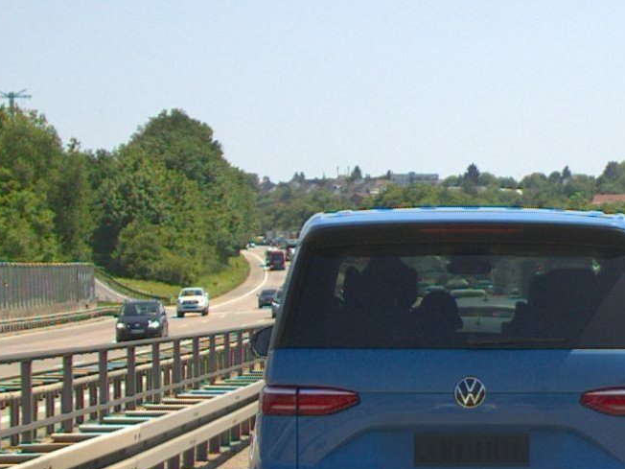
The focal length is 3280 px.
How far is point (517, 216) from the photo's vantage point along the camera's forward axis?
1381 centimetres

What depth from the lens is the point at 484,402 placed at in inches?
524

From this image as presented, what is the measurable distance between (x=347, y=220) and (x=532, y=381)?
1064mm

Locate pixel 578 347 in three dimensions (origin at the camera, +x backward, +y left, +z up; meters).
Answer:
(-13.30, -1.08, -0.46)

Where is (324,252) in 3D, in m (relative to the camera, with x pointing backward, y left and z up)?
(-13.62, -0.05, -0.07)

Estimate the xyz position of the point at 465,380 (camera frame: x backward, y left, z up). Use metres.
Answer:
(-13.36, -0.62, -0.59)

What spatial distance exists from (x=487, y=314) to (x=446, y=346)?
0.77 feet

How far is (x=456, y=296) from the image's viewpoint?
13.7 meters

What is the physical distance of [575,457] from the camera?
527 inches

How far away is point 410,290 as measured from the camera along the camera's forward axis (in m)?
14.9

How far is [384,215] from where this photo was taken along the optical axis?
45.4 ft

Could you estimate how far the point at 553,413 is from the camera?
43.7 ft

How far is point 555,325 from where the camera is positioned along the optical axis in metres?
13.5

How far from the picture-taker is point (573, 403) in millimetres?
13352
